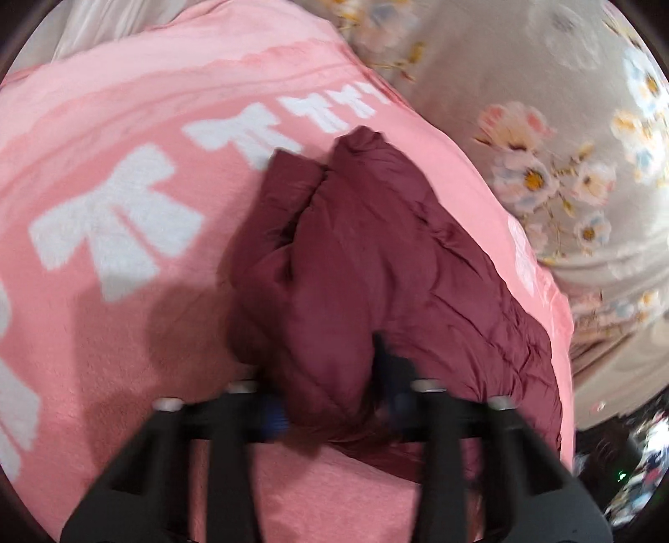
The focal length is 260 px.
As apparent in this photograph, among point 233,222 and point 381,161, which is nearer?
point 233,222

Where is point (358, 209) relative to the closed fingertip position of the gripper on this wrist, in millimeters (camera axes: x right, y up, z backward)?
(15, 74, -28)

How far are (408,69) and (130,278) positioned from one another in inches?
27.06

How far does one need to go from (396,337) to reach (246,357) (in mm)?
85

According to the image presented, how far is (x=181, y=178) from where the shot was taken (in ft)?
0.446

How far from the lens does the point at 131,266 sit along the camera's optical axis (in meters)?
0.096

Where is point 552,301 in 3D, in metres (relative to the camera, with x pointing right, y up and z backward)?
(0.772, -0.111, -0.666)

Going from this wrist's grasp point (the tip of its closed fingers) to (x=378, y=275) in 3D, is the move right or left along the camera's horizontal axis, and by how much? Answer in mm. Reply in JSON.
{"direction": "right", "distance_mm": 25}

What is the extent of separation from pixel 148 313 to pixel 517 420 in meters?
0.151

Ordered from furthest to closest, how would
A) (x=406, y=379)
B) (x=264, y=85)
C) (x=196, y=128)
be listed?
(x=264, y=85)
(x=196, y=128)
(x=406, y=379)

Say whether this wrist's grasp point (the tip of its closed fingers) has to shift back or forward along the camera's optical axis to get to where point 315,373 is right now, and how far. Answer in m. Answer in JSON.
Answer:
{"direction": "back", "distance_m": 0.044}

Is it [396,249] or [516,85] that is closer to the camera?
[396,249]

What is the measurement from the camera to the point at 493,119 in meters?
0.467

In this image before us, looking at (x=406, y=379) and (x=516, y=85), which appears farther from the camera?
(x=516, y=85)

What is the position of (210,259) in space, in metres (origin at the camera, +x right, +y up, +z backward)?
(-0.066, 0.006, -0.126)

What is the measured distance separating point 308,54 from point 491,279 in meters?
0.473

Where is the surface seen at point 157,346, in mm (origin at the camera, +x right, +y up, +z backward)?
(-78, -34, -90)

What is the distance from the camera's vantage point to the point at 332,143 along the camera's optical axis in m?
0.277

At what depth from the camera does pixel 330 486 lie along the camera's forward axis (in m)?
0.096

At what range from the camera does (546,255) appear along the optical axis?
68.1 cm

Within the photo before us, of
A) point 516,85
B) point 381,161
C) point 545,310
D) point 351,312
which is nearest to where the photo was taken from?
point 351,312

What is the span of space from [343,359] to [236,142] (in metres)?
0.184

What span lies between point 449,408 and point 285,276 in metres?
0.081

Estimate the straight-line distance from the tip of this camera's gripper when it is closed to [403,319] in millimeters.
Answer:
49

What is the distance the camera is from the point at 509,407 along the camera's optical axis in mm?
63

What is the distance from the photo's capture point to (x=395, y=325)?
0.485 feet

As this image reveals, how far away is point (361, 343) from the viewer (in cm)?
10.3
